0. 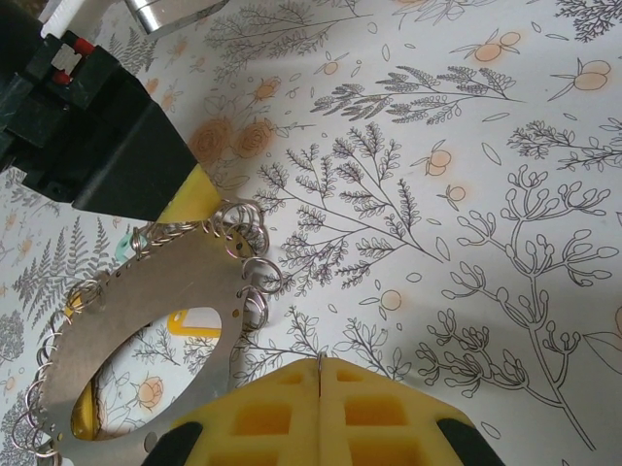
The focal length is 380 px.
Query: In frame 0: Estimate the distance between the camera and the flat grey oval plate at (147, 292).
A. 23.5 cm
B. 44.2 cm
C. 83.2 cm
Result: A. 23.5 cm
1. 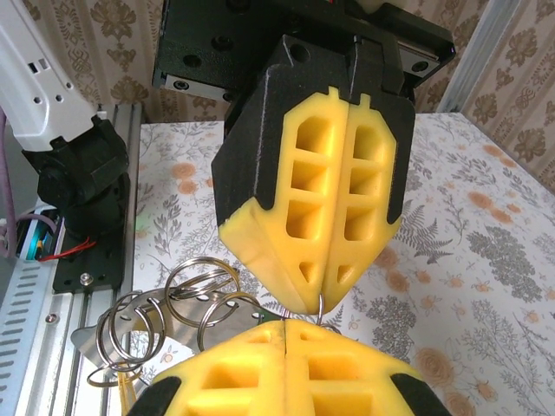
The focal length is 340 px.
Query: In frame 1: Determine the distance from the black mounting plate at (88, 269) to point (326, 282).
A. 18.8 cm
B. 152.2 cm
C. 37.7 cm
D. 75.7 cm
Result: C. 37.7 cm
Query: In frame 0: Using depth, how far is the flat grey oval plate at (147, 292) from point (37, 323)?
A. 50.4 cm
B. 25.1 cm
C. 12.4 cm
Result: C. 12.4 cm
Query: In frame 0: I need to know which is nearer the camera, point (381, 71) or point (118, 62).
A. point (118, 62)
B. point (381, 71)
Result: A. point (118, 62)
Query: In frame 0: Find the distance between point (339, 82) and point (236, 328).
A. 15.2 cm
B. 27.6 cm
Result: A. 15.2 cm
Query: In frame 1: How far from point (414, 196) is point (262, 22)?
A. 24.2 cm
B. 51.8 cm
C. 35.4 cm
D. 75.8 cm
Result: B. 51.8 cm
